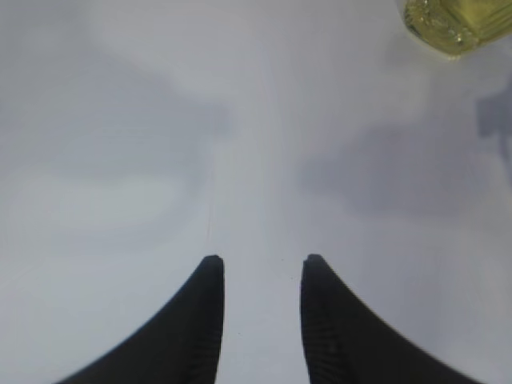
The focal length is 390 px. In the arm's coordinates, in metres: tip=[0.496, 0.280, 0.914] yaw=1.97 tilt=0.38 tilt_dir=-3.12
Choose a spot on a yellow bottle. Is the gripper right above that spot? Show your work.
Yellow bottle: pixel (456, 27)
Spot straight below the gripper: (227, 222)
Error right in the picture ≈ 0.155 m
Error up in the picture ≈ 0.136 m
Picture right, in the arm's axes = (cos(yaw), sin(yaw)) = (cos(1.97), sin(1.97)) = (-0.389, 0.921)
Picture up, in the arm's axes = (-sin(yaw), cos(yaw)) = (-0.921, -0.389)
Move = error right × picture right + error up × picture up = 0.155 × (-0.389, 0.921) + 0.136 × (-0.921, -0.389) = (-0.186, 0.090) m
New position = tip + move = (0.496, 0.280) + (-0.186, 0.090) = (0.310, 0.370) m
Length of the move = √((-0.186)² + 0.090²) = 0.207 m
Lined up (within 0.02 m)? 0.207 ≥ 0.02, so no
